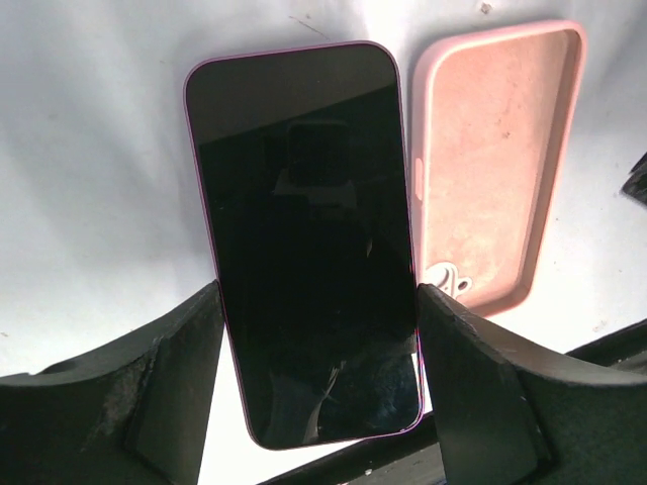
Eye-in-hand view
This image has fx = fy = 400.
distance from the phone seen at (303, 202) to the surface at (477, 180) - 0.099 metres
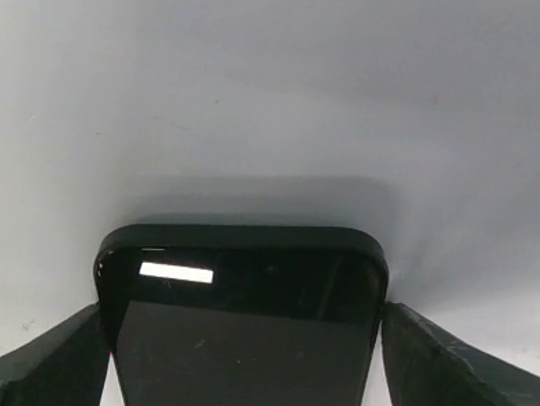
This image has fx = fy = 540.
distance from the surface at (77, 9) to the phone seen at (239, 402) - 0.109 metres
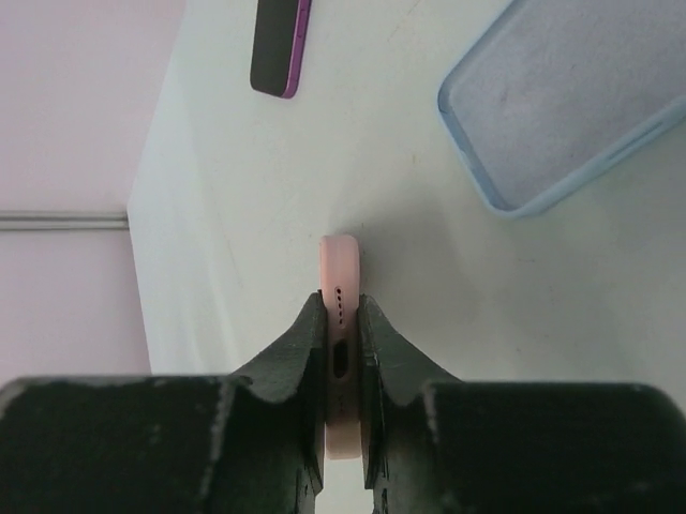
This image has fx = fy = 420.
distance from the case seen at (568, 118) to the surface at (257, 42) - 0.264 metres
